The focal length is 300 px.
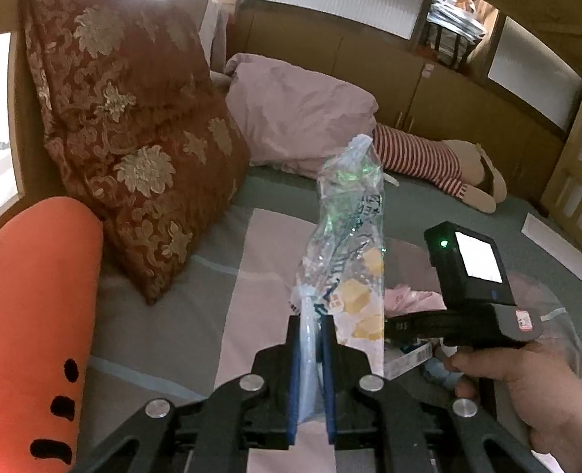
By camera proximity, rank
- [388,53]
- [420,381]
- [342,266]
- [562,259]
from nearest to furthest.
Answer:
[342,266] → [420,381] → [562,259] → [388,53]

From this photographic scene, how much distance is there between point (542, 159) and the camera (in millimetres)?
1247

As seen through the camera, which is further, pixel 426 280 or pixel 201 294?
pixel 426 280

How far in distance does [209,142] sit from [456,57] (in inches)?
56.52

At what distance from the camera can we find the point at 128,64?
29.4 centimetres

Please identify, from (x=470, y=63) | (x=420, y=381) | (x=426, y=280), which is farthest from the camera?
(x=470, y=63)

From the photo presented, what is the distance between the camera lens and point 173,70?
0.381 m

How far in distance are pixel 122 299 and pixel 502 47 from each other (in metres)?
1.750

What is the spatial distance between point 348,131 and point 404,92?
0.581 m

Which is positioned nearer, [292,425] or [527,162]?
[292,425]

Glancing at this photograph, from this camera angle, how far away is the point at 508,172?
51.58 inches

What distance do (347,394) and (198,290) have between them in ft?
1.113

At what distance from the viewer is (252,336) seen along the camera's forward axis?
344 mm

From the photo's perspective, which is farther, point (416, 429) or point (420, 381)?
point (420, 381)

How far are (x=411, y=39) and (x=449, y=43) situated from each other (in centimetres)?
25.8

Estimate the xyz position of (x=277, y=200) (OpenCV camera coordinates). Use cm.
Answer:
(-2.9, -7.6, 63.5)

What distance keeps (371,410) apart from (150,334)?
0.310 m

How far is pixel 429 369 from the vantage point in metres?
0.335

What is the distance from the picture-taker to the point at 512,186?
134.8 centimetres

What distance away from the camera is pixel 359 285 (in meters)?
0.138

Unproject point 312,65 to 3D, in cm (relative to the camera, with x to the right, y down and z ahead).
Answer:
(8.0, -71.9, 112.3)

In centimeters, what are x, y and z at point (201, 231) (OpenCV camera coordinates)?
(-12.9, -0.8, 42.8)

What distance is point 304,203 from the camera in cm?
65.6
